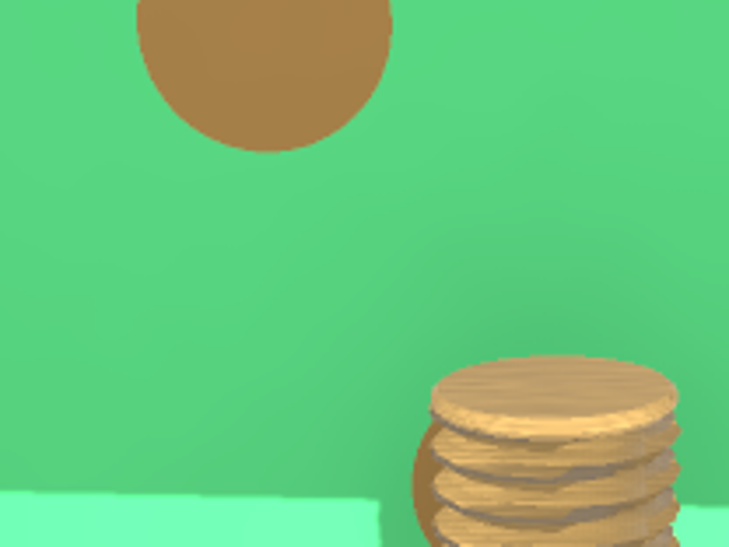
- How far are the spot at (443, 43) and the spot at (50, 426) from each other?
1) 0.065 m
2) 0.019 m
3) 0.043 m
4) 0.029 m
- 4
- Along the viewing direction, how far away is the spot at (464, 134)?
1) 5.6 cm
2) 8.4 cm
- 2
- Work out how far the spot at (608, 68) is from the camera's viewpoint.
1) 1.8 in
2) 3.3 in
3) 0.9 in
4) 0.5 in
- 2
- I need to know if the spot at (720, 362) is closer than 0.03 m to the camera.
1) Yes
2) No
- 2
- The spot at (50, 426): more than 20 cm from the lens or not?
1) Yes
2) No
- 2
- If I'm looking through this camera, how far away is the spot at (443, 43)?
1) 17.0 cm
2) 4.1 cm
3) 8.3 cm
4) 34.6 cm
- 3
